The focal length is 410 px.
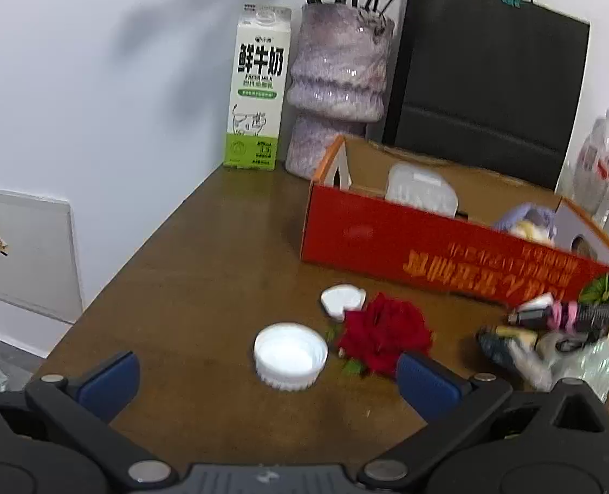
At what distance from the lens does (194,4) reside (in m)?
0.55

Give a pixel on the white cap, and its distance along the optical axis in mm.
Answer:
(290, 356), 220 mm

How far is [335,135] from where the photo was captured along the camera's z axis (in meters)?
0.52

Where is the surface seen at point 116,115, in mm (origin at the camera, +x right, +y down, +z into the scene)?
(-334, -240, 645)

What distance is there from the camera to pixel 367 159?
0.52 meters

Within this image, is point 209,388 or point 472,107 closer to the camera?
point 209,388

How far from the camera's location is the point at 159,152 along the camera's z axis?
2.197 ft

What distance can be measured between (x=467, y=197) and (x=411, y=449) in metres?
0.50

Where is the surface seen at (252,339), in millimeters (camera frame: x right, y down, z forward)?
(-33, 59, 251)

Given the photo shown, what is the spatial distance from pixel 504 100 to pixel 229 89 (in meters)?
0.42

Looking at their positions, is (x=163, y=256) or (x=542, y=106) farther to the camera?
(x=542, y=106)

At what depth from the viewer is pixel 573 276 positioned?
0.976ft

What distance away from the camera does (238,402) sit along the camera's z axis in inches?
8.01

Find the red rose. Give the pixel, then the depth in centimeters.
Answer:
(384,333), 23.2 centimeters

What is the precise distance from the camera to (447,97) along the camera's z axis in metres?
0.48

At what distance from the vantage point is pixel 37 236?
76.6 cm

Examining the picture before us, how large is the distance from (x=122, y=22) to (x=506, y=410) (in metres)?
0.74

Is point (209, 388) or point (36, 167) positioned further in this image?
point (36, 167)

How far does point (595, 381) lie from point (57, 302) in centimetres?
102.5

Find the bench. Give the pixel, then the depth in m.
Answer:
(187,271), 0.307 m
